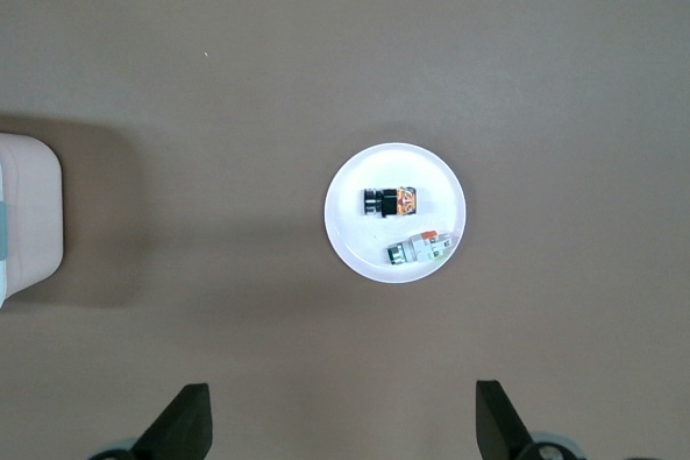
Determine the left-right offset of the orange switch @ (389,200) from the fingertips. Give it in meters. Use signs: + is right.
0.036
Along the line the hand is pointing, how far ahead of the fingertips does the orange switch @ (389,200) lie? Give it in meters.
0.420
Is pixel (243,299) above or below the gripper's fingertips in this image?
above
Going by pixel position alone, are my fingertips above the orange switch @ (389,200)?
no
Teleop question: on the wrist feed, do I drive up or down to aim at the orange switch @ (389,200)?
up
